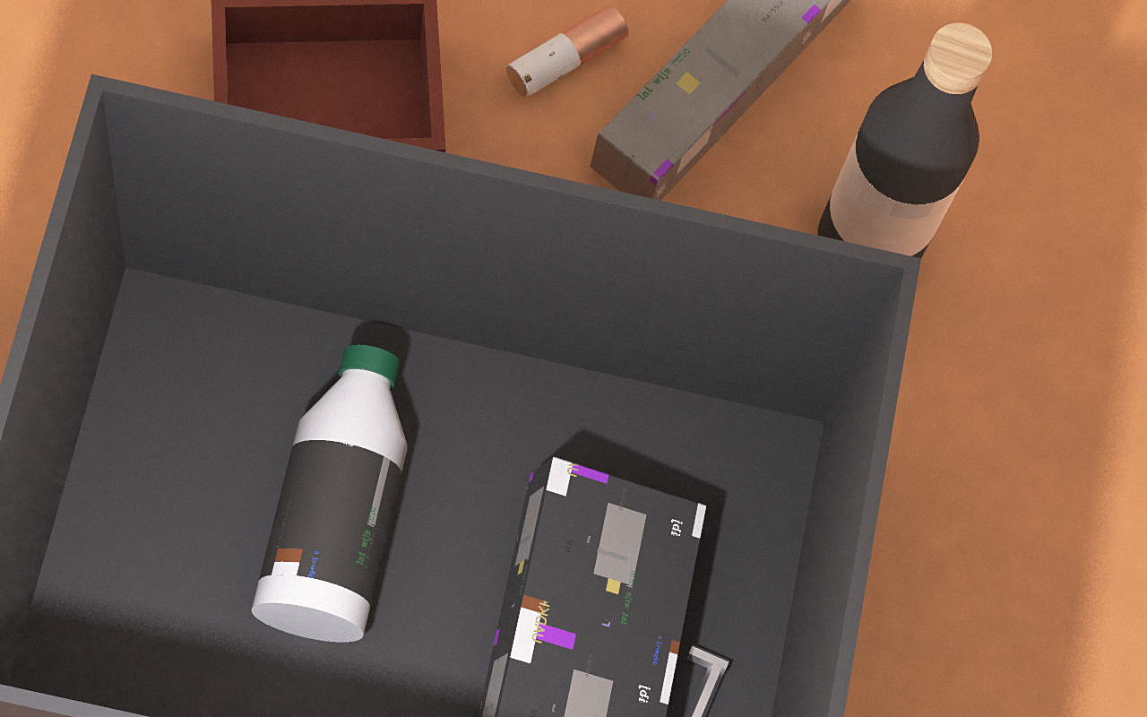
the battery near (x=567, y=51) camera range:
1.6 metres
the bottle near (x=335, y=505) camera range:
1.5 metres
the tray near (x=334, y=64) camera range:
1.6 metres
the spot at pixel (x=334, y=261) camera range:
1.5 metres
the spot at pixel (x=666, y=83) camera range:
1.6 metres
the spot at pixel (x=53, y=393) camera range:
1.4 metres
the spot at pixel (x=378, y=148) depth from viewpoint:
1.4 metres
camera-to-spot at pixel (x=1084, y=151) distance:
1.6 metres
